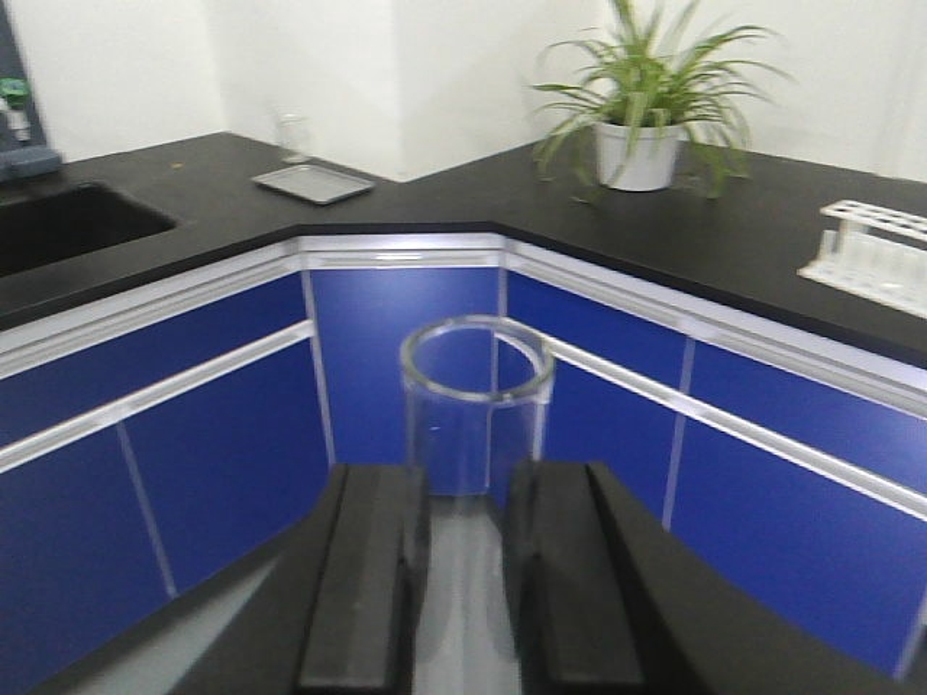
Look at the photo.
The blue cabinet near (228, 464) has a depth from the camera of 53.7 inches.
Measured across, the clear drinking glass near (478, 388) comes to 0.8 inches.
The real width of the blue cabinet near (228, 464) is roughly 14.0 inches.
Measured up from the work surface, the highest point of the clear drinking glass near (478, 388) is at 16.3 inches.
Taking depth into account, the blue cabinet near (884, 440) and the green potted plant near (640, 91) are 28.4 inches apart.
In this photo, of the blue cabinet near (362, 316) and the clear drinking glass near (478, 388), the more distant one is the blue cabinet.
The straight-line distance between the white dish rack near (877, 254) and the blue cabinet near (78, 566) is 52.4 inches.
